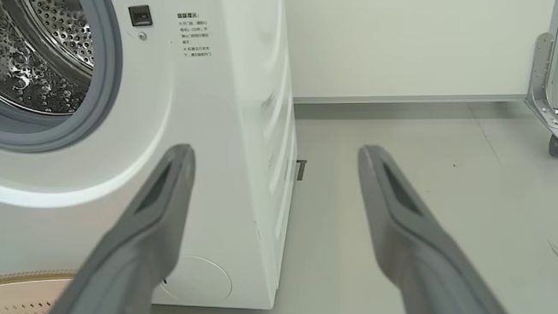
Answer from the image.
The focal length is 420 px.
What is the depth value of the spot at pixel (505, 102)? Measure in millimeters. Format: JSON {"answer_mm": 1250}
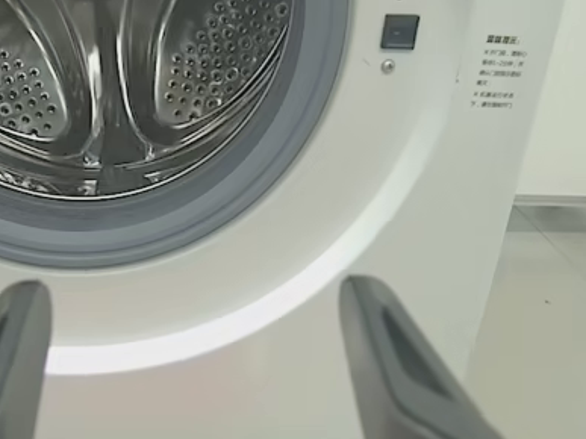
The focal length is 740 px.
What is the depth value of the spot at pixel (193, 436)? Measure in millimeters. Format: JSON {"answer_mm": 596}
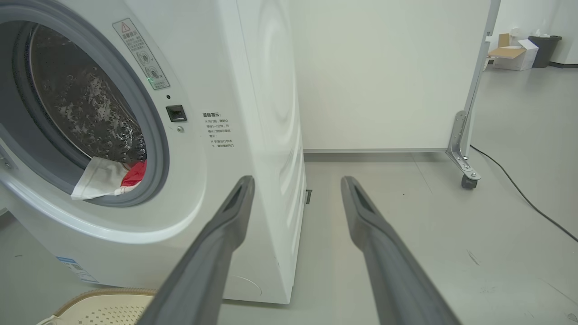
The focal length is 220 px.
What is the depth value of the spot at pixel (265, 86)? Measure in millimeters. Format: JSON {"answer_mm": 347}
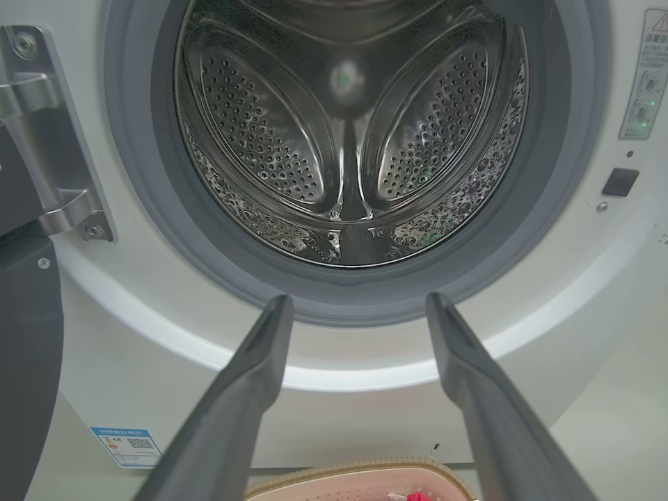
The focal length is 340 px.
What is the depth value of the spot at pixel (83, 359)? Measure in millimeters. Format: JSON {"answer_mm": 337}
